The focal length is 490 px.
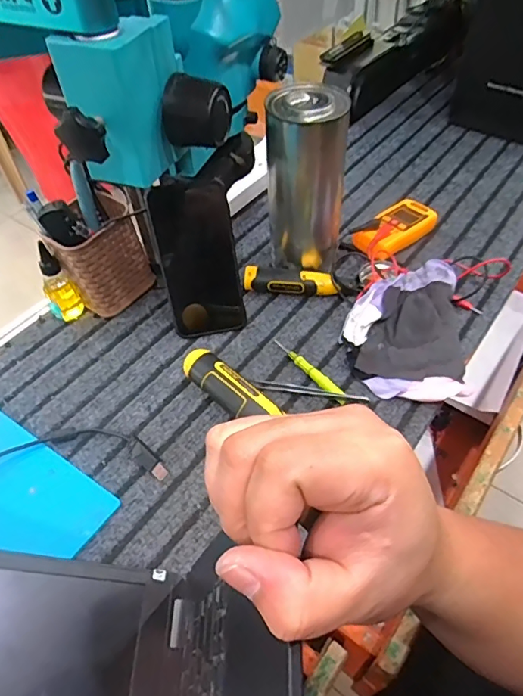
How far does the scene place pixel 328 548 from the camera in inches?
7.43

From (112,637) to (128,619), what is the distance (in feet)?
0.048

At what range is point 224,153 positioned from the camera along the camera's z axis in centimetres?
54.2

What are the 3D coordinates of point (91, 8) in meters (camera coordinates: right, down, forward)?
(-0.111, -0.223, 0.336)

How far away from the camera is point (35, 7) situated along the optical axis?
0.339 m

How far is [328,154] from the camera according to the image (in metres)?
0.520

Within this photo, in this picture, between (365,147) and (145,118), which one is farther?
(365,147)

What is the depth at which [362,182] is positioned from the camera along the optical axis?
0.765m

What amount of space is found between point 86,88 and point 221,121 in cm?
10.2

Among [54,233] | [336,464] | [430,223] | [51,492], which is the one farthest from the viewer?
[430,223]

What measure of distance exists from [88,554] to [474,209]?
0.660 meters

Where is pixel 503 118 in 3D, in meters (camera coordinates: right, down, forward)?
(0.404, -0.382, 0.817)

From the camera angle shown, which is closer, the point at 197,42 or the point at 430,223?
the point at 197,42

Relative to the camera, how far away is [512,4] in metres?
0.714

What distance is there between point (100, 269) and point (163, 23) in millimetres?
255

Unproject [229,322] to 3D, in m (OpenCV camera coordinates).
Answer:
(-0.040, -0.032, 0.628)

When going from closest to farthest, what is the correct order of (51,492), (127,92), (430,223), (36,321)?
(127,92), (51,492), (36,321), (430,223)

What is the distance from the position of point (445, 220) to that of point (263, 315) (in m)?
0.309

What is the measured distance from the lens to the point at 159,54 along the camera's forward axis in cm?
37.7

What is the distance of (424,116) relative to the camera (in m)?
0.910

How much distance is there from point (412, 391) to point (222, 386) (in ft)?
0.628

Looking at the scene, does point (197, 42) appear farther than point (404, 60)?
No

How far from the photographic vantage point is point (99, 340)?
1.880 feet
